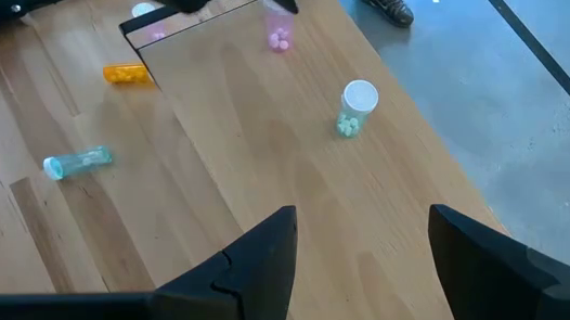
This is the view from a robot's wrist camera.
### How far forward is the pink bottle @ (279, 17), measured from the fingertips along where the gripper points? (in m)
0.272 m.

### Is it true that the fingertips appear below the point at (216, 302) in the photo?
No.

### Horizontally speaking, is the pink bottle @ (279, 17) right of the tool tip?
No.

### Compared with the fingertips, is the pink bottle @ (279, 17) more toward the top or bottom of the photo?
Top.

